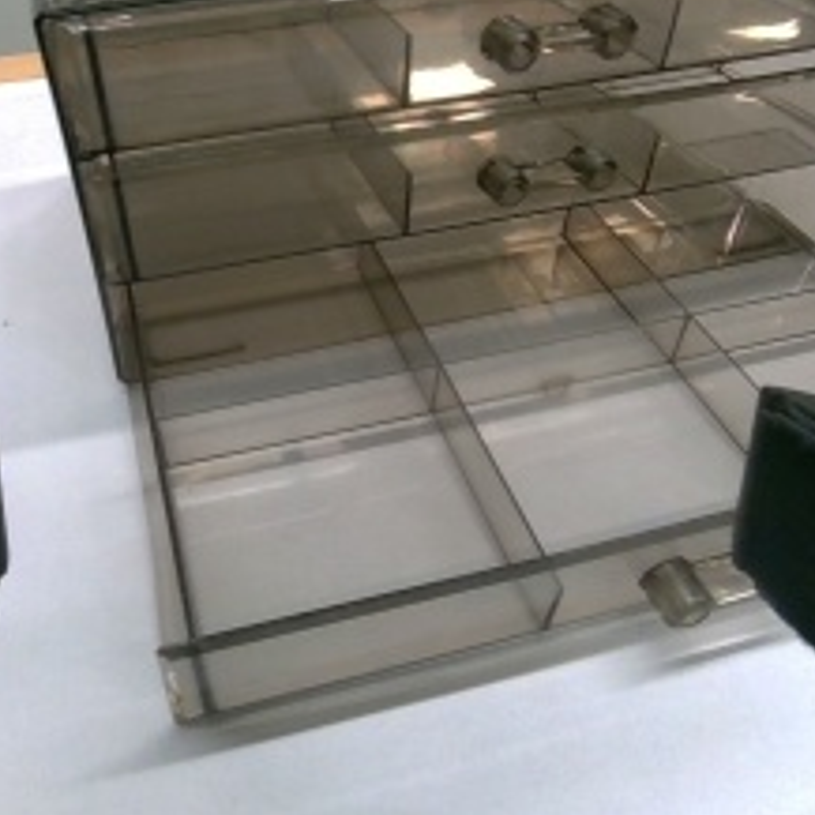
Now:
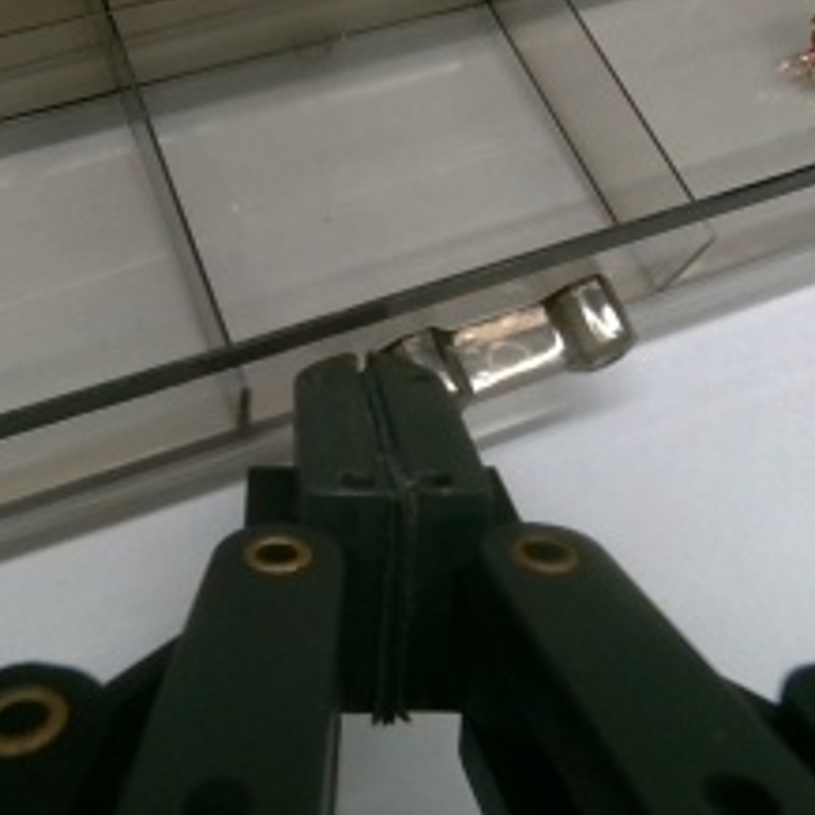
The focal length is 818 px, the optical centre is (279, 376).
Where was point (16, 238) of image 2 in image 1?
[373, 498]
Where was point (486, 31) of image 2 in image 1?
[672, 381]
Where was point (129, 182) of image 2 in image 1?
[443, 467]
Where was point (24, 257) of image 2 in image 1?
[380, 509]
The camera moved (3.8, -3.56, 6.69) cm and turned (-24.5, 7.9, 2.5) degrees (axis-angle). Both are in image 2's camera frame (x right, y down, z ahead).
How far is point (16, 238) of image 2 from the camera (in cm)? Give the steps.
In image 1: (373, 498)
Lens distortion: small
Without the rotation = (373, 498) rotated by (24.5, -7.9, -2.5) degrees = (257, 139)
Shift in x = 257 - 16 = 241 px
Pixels from centre = 257 - 279 = -22 px
Depth = (focal length * move right - pixels from centre * move ahead) / shift = (818 * 3.8 - (-22) * 6.69) / 241 = (3108.4 - (-147.18)) / 241 = 3255.58 / 241 = 13.5 cm
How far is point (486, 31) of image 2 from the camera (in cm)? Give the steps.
In image 1: (672, 381)
Lens distortion: small
Without the rotation = (672, 381) rotated by (24.5, -7.9, -2.5) degrees = (562, 3)
Shift in x = 562 - 486 = 76 px
Pixels from centre = 562 - 279 = 283 px
Depth = (focal length * move right - pixels from centre * move ahead) / shift = (818 * 3.8 - 283 * 6.69) / 76 = (3108.4 - 1893.27) / 76 = 1215.13 / 76 = 16.0 cm
